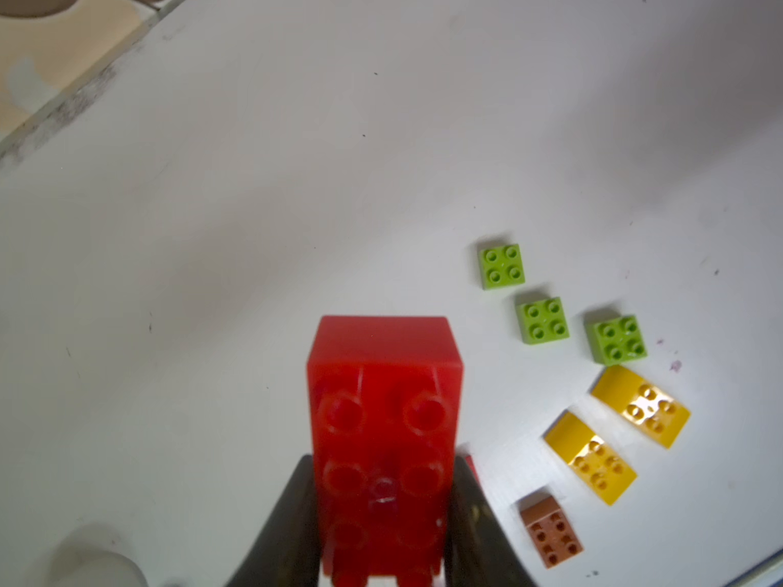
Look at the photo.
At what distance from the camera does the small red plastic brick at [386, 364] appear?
Around 67 mm.
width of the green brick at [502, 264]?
Probably around 35 mm.
